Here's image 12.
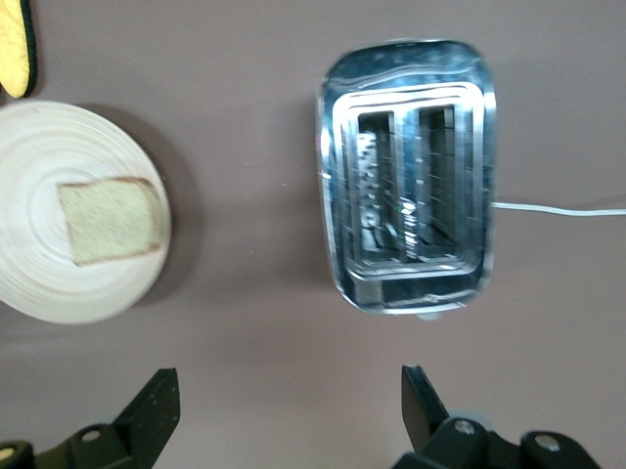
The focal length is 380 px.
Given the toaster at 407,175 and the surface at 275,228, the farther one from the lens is the surface at 275,228.
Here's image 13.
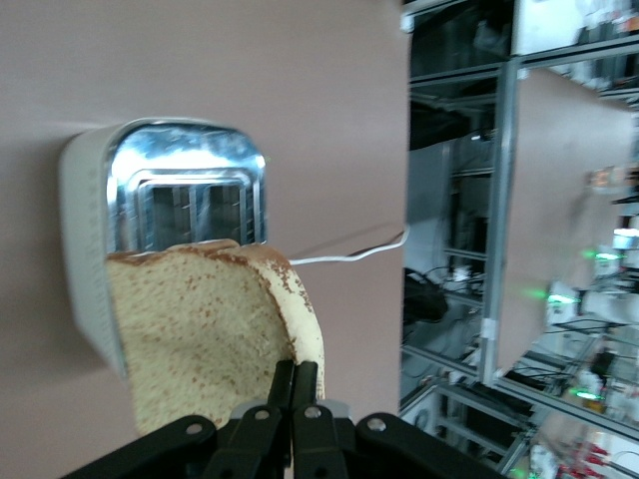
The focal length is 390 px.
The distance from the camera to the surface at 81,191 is 34.3 centimetres.
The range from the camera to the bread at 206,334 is 18.0 centimetres.
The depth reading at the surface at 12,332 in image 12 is 61.4 centimetres.
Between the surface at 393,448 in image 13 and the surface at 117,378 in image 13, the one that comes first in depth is the surface at 393,448 in image 13.
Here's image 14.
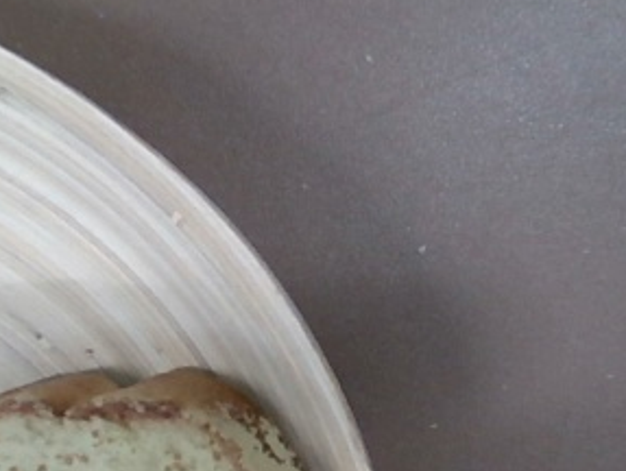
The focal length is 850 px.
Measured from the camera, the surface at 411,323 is 20.2 centimetres away.
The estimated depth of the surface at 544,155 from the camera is 20.0 centimetres.
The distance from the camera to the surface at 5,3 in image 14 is 20.9 centimetres.
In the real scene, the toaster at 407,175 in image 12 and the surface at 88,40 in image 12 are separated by 46.6 centimetres, point to point.
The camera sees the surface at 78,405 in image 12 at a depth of 63.3 centimetres.
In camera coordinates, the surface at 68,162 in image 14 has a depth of 17.4 centimetres.
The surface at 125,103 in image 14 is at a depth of 20.7 centimetres.
